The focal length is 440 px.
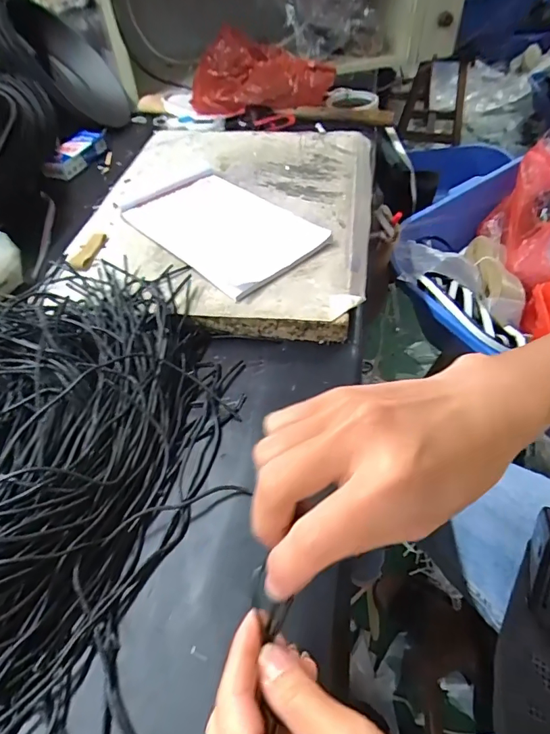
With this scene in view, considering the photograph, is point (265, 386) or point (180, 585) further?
point (265, 386)

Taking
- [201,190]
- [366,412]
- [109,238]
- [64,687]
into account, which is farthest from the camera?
[201,190]

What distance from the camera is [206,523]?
292 mm

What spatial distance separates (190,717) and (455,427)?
0.648 feet

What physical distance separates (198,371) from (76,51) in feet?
2.437

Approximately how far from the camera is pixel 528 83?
2.242 meters

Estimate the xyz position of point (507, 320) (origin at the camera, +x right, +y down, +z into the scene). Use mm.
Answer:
(323, -65, 615)

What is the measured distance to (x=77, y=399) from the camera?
317 mm

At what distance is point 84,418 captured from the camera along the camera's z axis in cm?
31.1

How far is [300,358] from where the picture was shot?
1.248ft

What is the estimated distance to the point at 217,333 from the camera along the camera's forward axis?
41.0 centimetres

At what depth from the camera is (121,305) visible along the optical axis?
14.53 inches

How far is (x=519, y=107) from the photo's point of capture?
88.58 inches

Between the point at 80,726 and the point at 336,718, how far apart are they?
14.5 cm

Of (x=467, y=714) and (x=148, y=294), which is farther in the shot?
(x=467, y=714)

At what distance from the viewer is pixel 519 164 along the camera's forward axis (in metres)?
0.759

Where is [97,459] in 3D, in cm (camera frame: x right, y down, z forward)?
(-11.8, 6.2, 29.5)

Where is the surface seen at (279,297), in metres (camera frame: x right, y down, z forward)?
(0.004, -0.063, 0.401)

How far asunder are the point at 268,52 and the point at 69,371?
0.800 metres

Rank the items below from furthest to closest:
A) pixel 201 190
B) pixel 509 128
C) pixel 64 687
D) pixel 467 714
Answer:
pixel 509 128 → pixel 467 714 → pixel 201 190 → pixel 64 687

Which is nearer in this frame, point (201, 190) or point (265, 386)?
point (265, 386)

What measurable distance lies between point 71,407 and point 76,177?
46.7 cm

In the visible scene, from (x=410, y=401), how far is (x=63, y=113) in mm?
771
